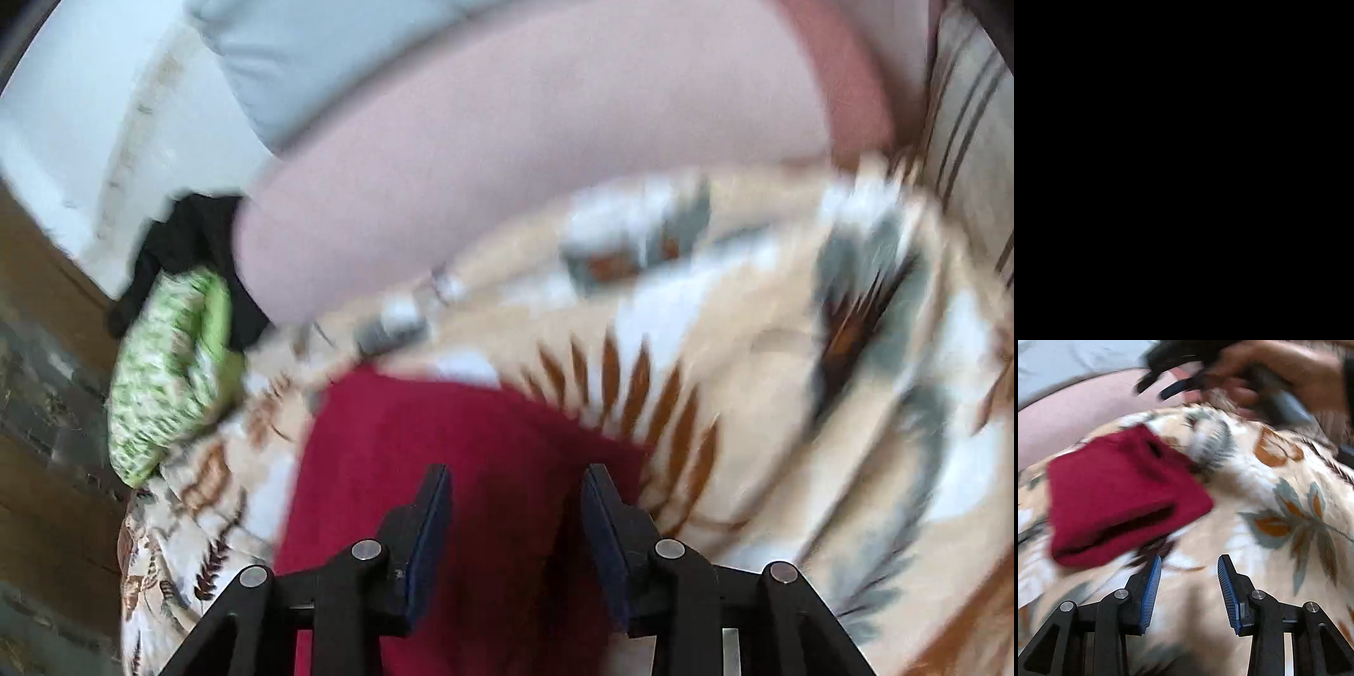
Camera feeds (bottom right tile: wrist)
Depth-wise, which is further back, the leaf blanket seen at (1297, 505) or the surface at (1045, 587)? The leaf blanket seen at (1297, 505)
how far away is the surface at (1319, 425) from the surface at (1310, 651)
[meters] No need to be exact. 0.51 meters
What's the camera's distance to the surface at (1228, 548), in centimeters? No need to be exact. 18 centimeters
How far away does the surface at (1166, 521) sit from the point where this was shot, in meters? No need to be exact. 0.19 meters
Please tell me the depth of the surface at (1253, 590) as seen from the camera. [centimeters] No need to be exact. 8 centimeters
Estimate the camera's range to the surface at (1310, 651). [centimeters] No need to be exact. 4 centimeters
